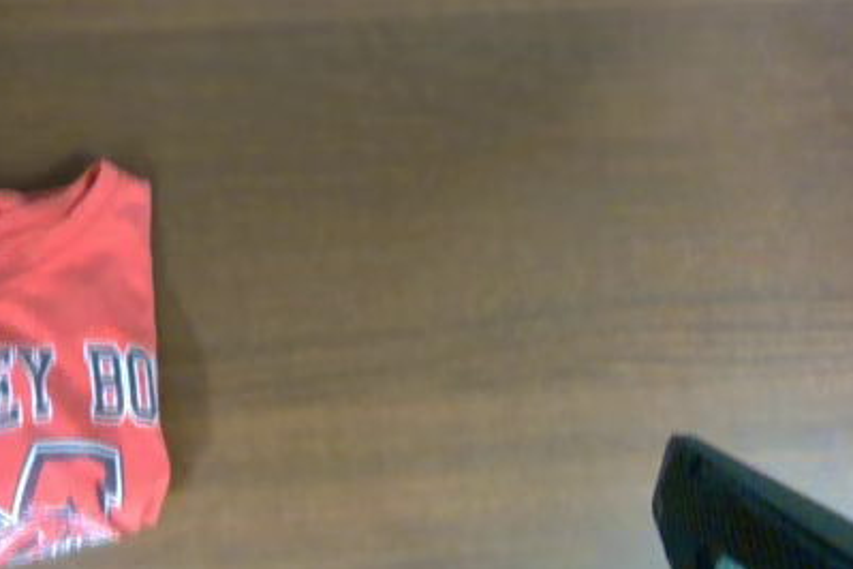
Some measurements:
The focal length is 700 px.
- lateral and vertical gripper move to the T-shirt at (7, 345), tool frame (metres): 0.182 to the left, then 0.162 down
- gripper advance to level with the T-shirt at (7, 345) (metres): 0.258
